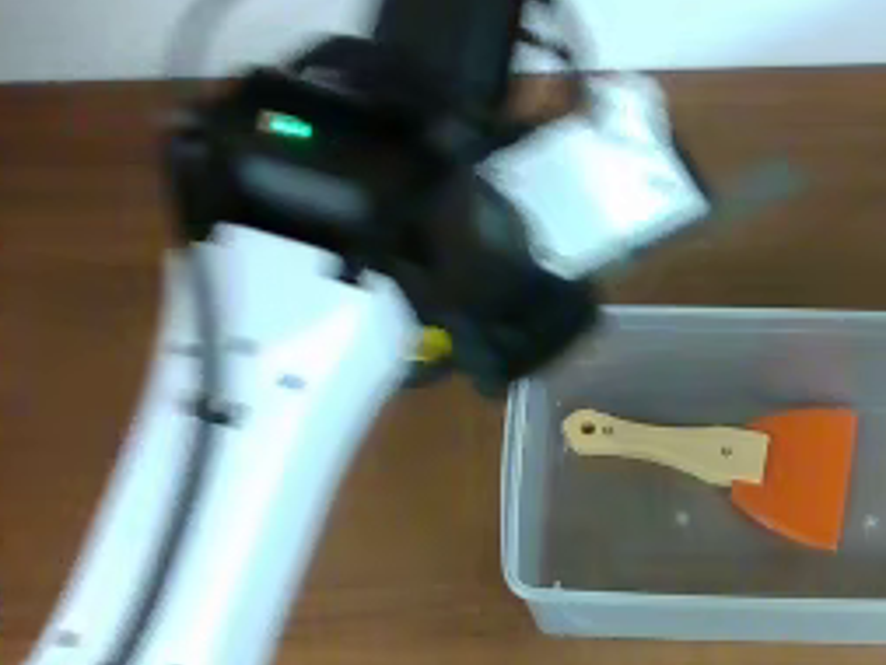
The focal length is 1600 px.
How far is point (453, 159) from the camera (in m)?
0.52
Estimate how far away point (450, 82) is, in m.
0.55
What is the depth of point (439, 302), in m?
0.62
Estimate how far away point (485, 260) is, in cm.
61.2
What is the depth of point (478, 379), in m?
0.67
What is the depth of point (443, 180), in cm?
51.0
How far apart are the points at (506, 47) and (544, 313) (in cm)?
12.3
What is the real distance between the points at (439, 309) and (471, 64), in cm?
10.2
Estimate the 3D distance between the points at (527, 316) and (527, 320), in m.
0.001
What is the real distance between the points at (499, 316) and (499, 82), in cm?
11.7
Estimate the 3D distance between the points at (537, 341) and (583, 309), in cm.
2.3
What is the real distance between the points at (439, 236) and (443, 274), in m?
0.07
